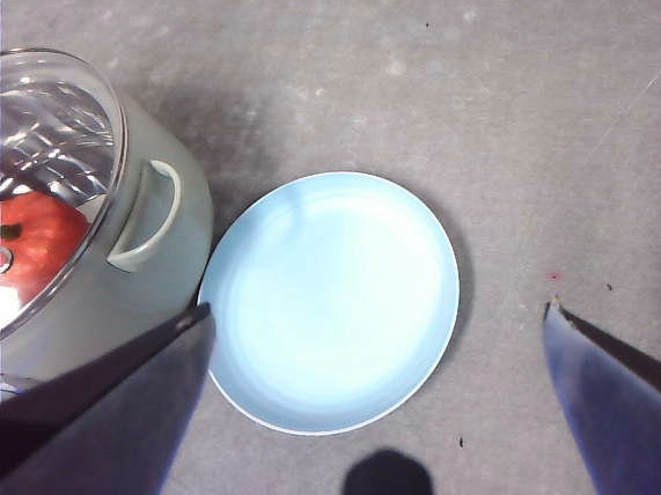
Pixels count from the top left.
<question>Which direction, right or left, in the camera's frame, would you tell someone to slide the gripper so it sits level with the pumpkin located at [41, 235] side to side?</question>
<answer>left</answer>
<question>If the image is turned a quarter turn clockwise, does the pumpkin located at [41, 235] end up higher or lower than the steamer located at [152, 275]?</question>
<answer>higher</answer>
